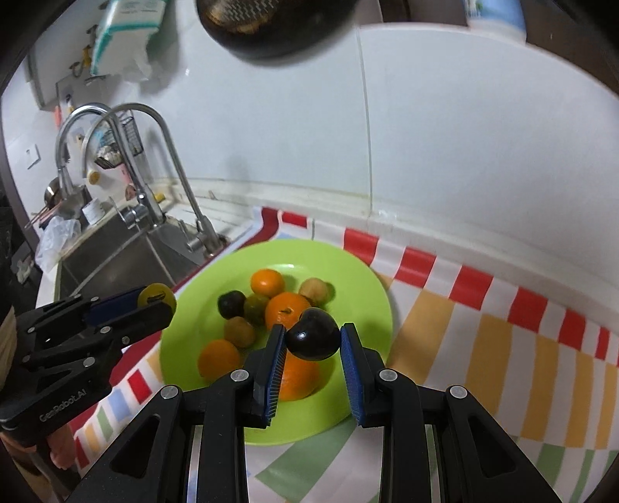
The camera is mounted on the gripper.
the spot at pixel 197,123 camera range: 31.7 cm
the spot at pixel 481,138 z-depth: 13.8 cm
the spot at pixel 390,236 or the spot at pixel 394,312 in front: the spot at pixel 394,312
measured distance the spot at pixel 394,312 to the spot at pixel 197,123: 40.7 cm
